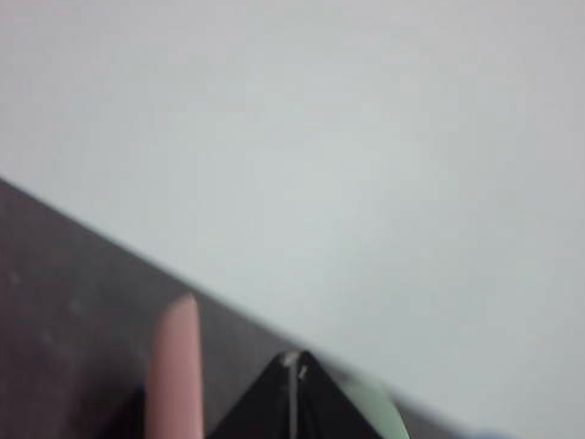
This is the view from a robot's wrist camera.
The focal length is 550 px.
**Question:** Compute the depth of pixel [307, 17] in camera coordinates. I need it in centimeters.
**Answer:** approximately 68.1 centimeters

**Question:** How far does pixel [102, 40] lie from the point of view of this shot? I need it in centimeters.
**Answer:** approximately 65.1 centimeters

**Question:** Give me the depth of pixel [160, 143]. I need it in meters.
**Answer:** approximately 0.707 meters

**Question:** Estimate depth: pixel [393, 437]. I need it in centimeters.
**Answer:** approximately 31.4 centimeters

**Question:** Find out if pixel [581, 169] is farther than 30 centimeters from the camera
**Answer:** yes

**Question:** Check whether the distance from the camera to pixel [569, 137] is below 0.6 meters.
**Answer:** no

